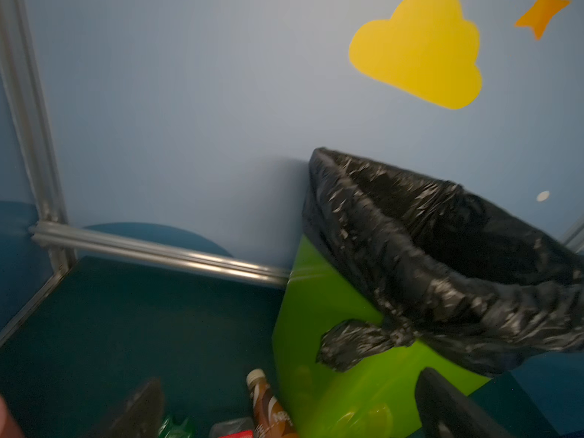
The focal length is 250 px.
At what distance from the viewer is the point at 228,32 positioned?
15.04 inches

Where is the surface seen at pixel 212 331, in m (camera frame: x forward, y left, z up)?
(0.501, 0.168, -0.220)

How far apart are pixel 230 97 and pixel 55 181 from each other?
0.366m

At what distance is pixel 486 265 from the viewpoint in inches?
15.48

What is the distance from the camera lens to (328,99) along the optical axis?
1.448 ft

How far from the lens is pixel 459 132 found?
0.499m

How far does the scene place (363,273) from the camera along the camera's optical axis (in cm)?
23.6

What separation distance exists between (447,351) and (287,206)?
374 mm

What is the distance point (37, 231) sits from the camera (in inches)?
18.01

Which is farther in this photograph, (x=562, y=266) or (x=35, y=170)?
(x=35, y=170)

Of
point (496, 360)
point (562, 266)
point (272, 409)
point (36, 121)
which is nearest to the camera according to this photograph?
point (496, 360)

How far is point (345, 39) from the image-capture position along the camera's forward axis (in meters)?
0.406

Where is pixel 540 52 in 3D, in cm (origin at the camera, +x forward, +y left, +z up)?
(45.1, -40.6, 25.3)

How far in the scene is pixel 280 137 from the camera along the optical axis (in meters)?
0.469

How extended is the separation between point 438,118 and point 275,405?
1.784ft

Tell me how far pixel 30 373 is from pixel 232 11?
57.7cm

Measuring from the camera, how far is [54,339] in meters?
0.397

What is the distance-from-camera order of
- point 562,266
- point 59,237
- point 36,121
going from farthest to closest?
point 59,237
point 36,121
point 562,266

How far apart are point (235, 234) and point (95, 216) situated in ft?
0.944

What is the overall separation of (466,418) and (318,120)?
0.444 metres

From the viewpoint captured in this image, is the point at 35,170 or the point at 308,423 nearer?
the point at 308,423

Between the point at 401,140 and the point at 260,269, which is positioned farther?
the point at 260,269

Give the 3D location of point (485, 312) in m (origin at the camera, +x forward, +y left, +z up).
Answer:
(0.175, -0.136, -0.062)
